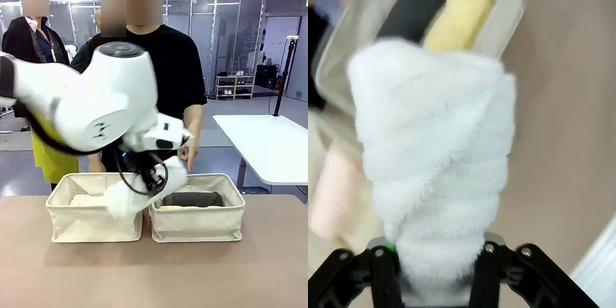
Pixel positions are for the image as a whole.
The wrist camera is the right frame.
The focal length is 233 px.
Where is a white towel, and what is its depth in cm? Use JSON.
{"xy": [435, 168], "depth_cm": 8.7}
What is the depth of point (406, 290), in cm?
10.7
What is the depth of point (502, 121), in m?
0.090
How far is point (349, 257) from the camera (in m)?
0.095
